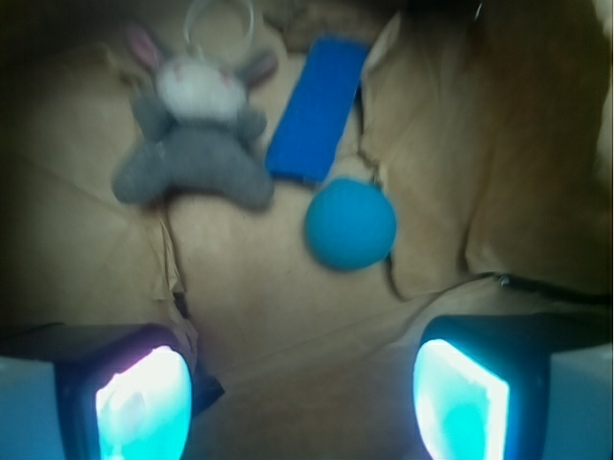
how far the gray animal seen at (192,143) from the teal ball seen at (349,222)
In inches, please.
The distance is about 2.7 in.
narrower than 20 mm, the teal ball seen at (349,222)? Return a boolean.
False
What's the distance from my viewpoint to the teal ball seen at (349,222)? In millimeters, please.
Somewhere near 131 mm.
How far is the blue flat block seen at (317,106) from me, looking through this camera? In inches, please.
Close to 5.4 in.
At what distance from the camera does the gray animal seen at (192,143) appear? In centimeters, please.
The depth is 11.5 cm.
